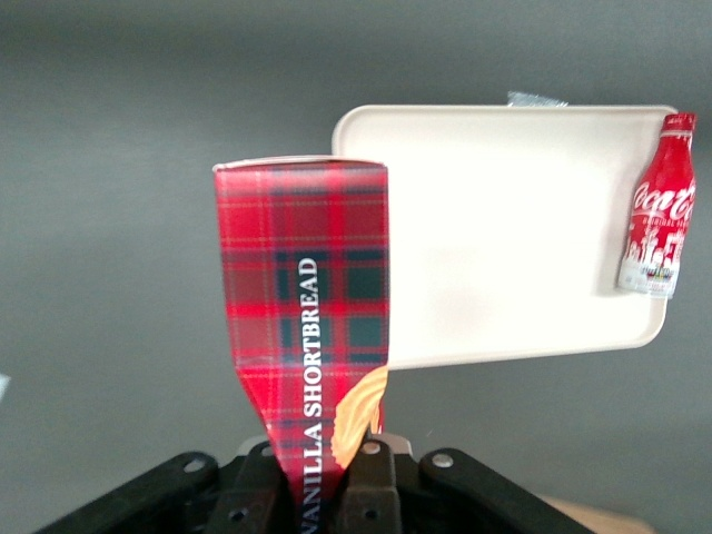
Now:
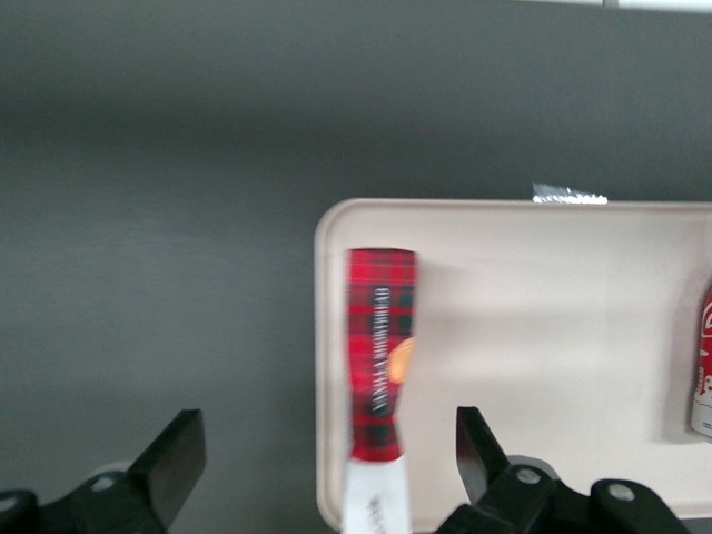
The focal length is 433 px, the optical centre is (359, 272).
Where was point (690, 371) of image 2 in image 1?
[621, 242]
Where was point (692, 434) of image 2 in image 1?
[618, 290]
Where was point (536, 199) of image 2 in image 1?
[510, 104]
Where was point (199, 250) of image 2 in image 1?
[235, 153]
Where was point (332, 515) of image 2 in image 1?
hidden
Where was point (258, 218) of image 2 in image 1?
[283, 125]
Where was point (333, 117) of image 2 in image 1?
[341, 33]
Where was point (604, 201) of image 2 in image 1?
[565, 105]
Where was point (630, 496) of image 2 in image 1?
on the gripper
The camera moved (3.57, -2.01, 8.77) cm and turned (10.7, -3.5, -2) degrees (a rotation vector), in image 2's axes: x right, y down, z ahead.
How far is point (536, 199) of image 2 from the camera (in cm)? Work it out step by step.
Same point in image 1: (510, 104)
Lens distortion: small
With the camera's turn undone = (510, 104) rotated by (-10.7, 3.5, 2) degrees = (536, 195)
Shift in y = 195 - 199 = -4 px, too small to triangulate
Depth ≈ 35.2 cm
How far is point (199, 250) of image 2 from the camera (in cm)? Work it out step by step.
Same point in image 1: (235, 153)
Lens distortion: small
With the camera's turn undone = (235, 153) rotated by (-10.7, 3.5, 2) degrees = (269, 234)
Shift in x = 269 - 199 = 70 px
Pixels from centre = 269 - 359 = -90 px
Depth = (focal length × move right - pixels from centre × move ahead) / shift = (433 × 3.57 - (-90) × 8.77) / 70 = (1545.81 - (-789.3)) / 70 = 2335.11 / 70 = 33.4 cm
